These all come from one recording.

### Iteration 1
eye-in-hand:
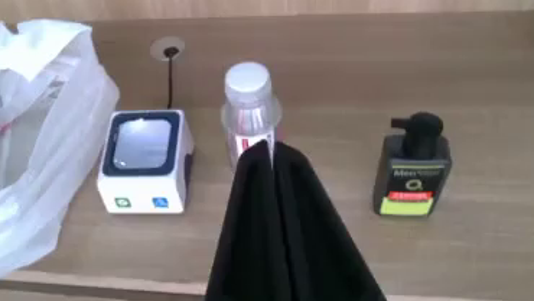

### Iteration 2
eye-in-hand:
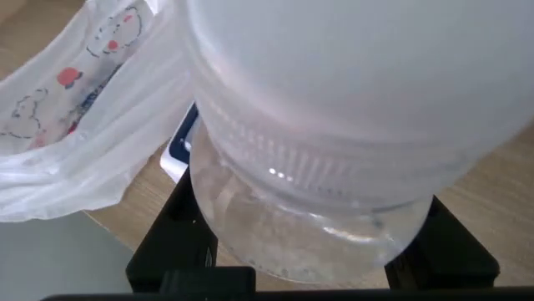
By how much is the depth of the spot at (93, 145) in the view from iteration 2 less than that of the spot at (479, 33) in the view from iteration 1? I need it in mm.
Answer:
476mm.
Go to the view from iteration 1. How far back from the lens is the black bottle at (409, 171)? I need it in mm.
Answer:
475mm.
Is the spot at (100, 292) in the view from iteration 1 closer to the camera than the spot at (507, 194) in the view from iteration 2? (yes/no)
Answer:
No.
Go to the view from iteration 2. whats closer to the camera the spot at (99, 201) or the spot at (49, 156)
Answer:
The spot at (49, 156).
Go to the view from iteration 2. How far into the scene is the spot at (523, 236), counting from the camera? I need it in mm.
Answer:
227mm.
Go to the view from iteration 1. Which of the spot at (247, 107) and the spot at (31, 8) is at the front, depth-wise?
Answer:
The spot at (247, 107).
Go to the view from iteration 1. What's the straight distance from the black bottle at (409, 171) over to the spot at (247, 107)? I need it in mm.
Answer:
178mm.
